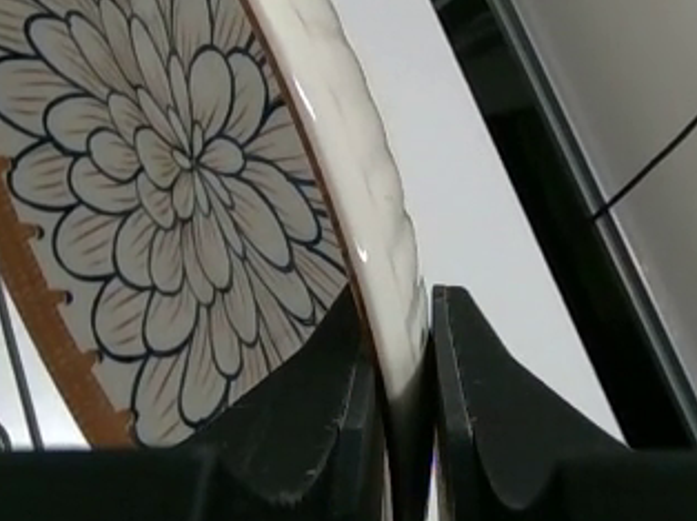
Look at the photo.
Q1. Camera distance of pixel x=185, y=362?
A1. Somewhere near 22.5 cm.

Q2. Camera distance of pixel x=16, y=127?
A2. Somewhere near 23.2 cm.

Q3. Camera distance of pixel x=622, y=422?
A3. Somewhere near 87.1 cm.

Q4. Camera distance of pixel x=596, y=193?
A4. Somewhere near 84.3 cm.

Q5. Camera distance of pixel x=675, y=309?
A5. Somewhere near 82.4 cm.

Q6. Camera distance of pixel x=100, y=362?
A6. Somewhere near 24.1 cm.

